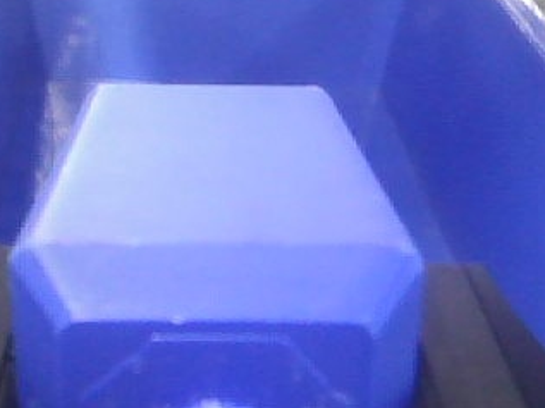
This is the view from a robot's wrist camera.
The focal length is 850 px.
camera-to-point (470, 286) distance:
4.1 inches
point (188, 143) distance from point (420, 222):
20.0 inches
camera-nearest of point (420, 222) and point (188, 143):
point (188, 143)
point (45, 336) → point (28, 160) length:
21.6 inches
